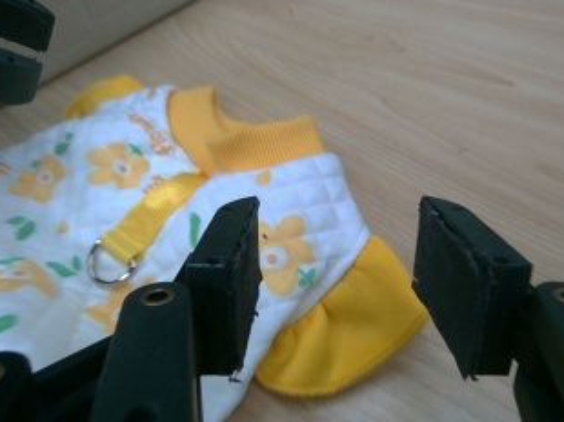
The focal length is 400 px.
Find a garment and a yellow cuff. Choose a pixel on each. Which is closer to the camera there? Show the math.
Garment: pixel (20, 204), depth ≈ 19.2 cm
Yellow cuff: pixel (368, 317), depth ≈ 13.7 cm
Comparison: 13.7 < 19.2
Closer to the camera: yellow cuff
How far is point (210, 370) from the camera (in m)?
0.074
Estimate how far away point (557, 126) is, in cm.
20.2
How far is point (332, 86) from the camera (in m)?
0.245
